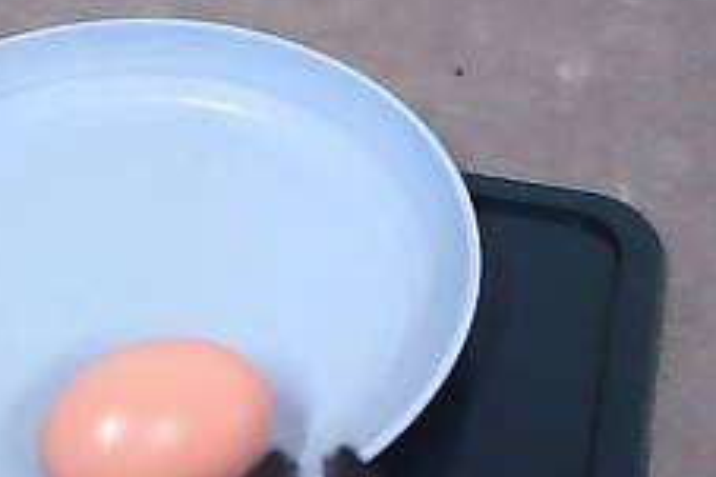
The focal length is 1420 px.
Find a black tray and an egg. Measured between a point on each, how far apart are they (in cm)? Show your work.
Black tray: pixel (518, 465), depth ≈ 38.2 cm
Egg: pixel (162, 421), depth ≈ 34.1 cm
Gap across the image ≈ 9.3 cm
Depth gap = 38.2 − 34.1 = 4.1 cm
Straight-line distance = √(gap across the image² + depth gap²) = √(9.3² + 4.1²) = 10.2 cm
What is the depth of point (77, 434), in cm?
34.0
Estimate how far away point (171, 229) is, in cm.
44.2
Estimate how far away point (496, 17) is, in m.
0.540
